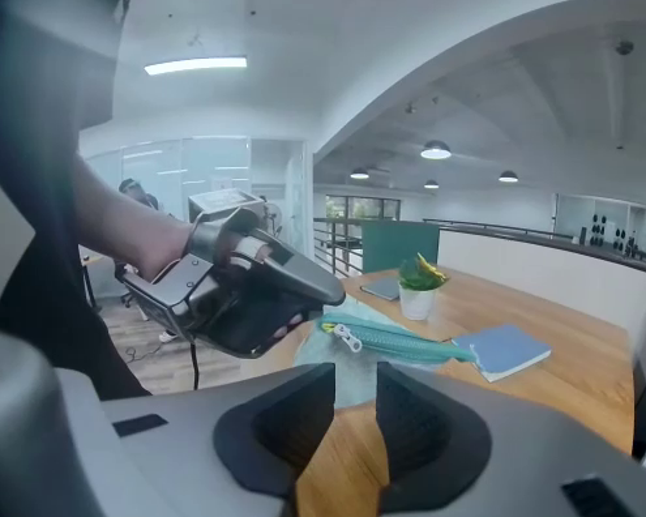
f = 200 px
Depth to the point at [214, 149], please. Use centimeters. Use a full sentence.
Looking through the camera, the point at [214, 149] is about 279.9 cm away.
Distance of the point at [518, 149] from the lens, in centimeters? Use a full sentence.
From the viewpoint of this photo, the point at [518, 149] is 304.7 cm away.
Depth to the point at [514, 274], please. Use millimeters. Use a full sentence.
From the lens, the point at [514, 274] is about 594 mm away.
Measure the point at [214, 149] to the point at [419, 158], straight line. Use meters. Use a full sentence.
In the real scene, the point at [214, 149] and the point at [419, 158] are separated by 4.821 m, point to point.
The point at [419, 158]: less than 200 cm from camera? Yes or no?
no
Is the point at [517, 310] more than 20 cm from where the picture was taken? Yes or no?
yes
